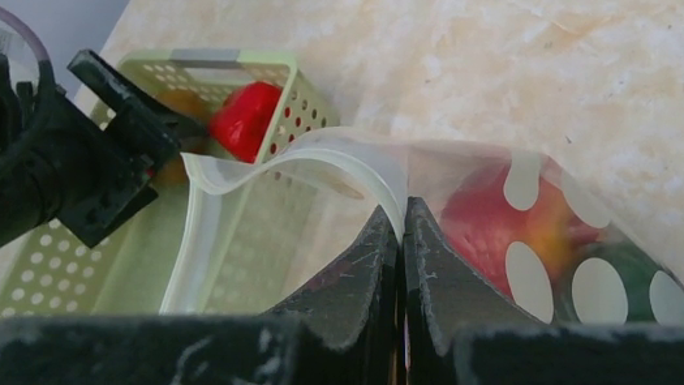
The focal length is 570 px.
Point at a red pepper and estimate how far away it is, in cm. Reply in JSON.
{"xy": [240, 122], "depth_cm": 43.3}
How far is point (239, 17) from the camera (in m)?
0.61
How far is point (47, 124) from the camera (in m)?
0.37
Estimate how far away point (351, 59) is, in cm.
51.3
